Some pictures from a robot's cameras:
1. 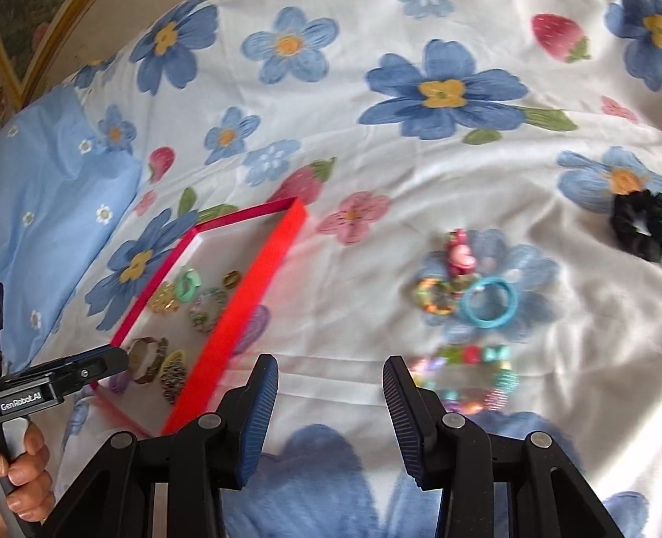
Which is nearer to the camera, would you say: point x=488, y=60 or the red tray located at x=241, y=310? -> The red tray located at x=241, y=310
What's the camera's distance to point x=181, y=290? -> 358 mm
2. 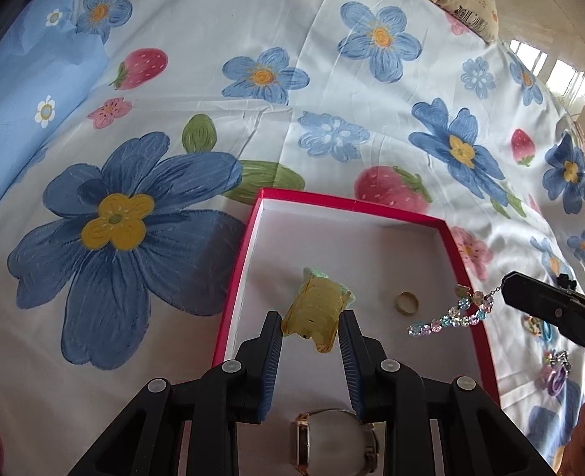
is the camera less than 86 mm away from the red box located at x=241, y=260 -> Nope
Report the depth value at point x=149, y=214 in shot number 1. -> 596 mm
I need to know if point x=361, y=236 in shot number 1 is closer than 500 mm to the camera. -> Yep
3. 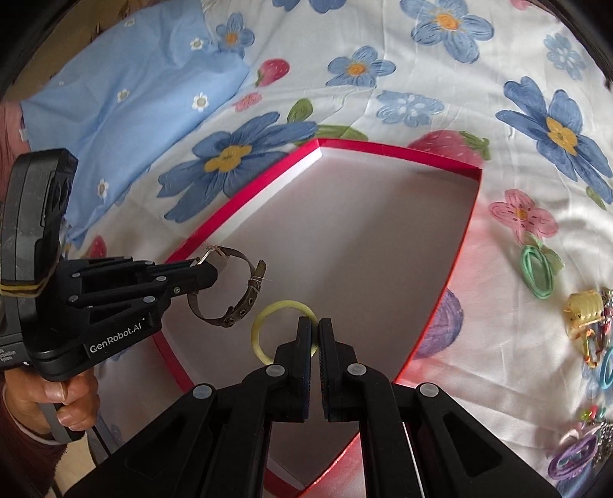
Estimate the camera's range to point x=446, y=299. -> 139 mm
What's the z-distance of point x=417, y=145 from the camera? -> 261 mm
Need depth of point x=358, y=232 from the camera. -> 195 mm
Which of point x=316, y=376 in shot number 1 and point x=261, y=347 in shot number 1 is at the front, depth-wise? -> Point x=316, y=376 in shot number 1
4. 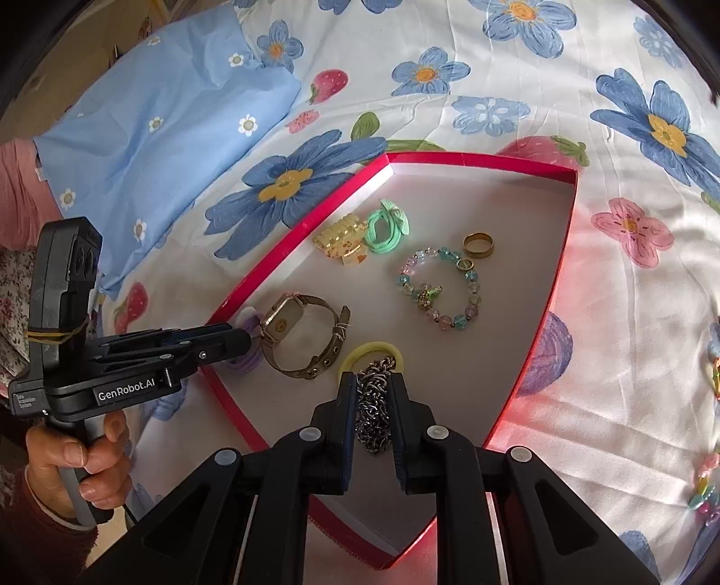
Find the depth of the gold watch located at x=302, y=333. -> 191 mm
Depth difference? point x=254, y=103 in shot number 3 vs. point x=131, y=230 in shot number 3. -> 141 mm
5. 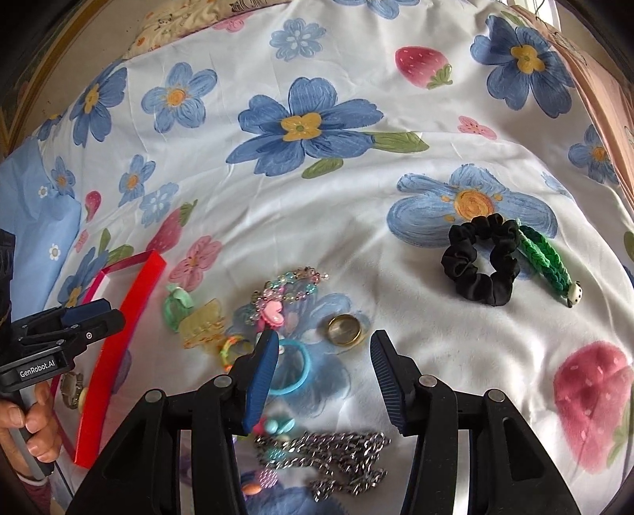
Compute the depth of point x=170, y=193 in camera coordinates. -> 388 mm
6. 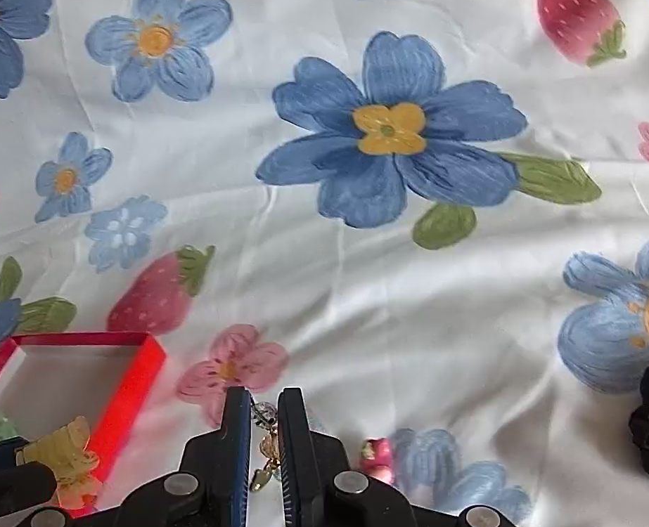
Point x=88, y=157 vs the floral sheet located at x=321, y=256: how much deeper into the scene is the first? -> 173 mm
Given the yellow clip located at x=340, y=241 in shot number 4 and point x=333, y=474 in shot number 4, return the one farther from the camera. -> The yellow clip located at x=340, y=241 in shot number 4
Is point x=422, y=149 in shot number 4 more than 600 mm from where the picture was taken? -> Nope
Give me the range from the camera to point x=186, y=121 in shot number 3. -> 440 mm
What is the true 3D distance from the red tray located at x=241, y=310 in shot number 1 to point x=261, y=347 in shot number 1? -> 39 mm
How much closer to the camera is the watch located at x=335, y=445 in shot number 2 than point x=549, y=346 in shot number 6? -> 101 mm
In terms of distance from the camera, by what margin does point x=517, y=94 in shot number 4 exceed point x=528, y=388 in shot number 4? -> 163 mm
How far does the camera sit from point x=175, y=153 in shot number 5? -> 423 mm
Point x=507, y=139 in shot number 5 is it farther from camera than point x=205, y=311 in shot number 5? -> Yep
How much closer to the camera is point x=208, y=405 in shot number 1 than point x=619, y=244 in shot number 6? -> 66 mm
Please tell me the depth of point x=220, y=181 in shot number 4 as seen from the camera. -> 458 mm
